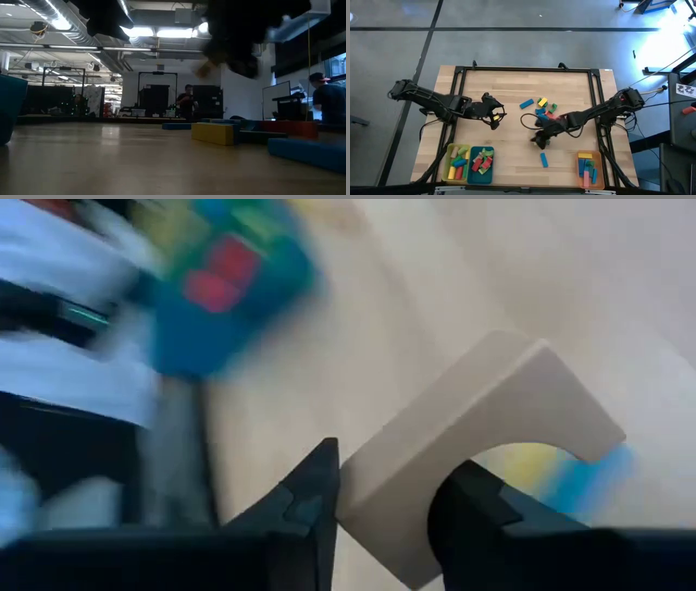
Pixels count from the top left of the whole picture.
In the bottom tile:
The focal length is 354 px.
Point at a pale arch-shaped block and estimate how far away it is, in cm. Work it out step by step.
Pixel: (478, 444)
Edge pixels: (365, 548), (572, 373)
Apparent size = sqrt((572 - 365)^2 + (548 - 373)^2) = 271 px
Actual size ≈ 5.9 cm
Depth = focal length * actual size / apparent size = 354 * 5.9 / 271 = 7.7 cm
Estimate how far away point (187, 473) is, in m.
0.349
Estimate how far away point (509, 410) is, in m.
0.074
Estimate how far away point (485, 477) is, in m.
0.074
